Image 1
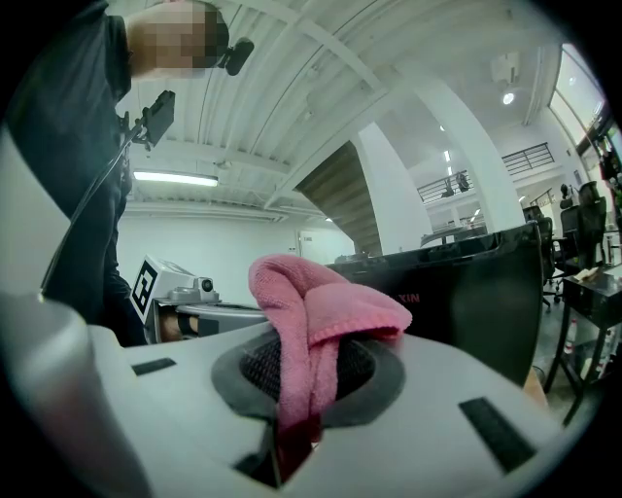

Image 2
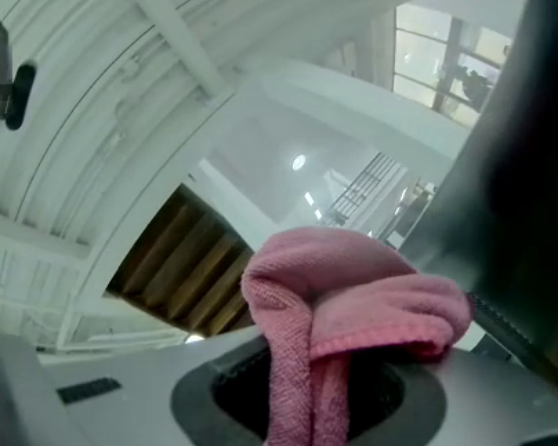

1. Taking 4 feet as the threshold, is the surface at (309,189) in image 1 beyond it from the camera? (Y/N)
Y
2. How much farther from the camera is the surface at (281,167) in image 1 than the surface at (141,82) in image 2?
3.3 feet
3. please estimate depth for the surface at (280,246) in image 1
Roughly 12.2 feet
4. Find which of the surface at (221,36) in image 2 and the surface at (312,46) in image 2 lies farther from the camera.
The surface at (312,46) in image 2
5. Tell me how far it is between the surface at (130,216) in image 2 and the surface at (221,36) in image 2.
Roughly 4.8 feet
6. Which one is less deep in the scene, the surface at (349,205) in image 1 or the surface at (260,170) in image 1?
The surface at (260,170) in image 1
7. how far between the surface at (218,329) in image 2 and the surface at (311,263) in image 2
Roughly 8.3 feet
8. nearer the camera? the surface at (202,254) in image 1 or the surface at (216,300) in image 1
The surface at (216,300) in image 1
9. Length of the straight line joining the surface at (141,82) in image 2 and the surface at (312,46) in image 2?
Roughly 4.5 feet
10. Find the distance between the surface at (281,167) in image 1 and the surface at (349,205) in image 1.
Roughly 4.5 feet
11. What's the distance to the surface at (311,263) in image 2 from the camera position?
Roughly 0.3 feet
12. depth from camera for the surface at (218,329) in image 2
Roughly 7.3 feet
